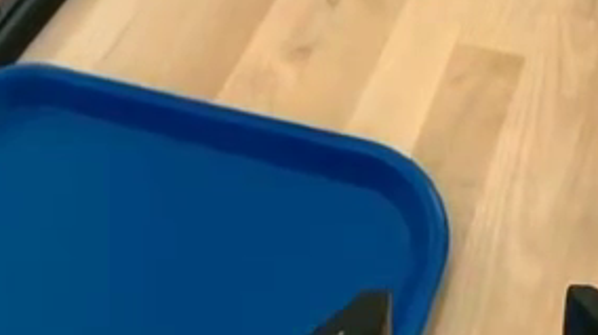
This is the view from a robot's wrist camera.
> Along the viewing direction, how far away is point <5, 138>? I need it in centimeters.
roughly 49.3 centimeters
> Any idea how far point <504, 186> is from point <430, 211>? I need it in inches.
roughly 2.2 inches
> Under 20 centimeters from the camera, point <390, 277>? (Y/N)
N
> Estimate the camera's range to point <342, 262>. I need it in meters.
roughly 0.384 meters
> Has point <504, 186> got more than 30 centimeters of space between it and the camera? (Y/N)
Y
